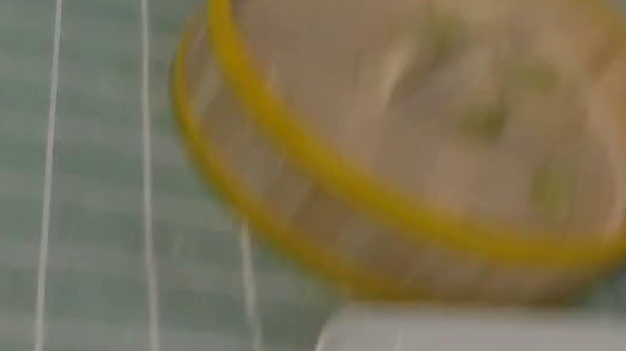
> Which one is more distant from the lens: the spot at pixel (x=426, y=346) or the spot at pixel (x=385, y=129)?
[1] the spot at pixel (x=426, y=346)
[2] the spot at pixel (x=385, y=129)
2
> Would the spot at pixel (x=318, y=50) be more than 300 mm from the camera in this shot?
[1] No
[2] Yes
2
> Estimate the distance from the camera to the spot at pixel (x=512, y=212).
[1] 566 mm
[2] 276 mm
1
> Check which of the spot at pixel (x=620, y=231) and the spot at pixel (x=241, y=58) is farther from the camera.
[1] the spot at pixel (x=241, y=58)
[2] the spot at pixel (x=620, y=231)
2
> Guess how far the spot at pixel (x=624, y=158) is from the lens.
[1] 868 mm
[2] 315 mm
[3] 619 mm
[4] 441 mm
3
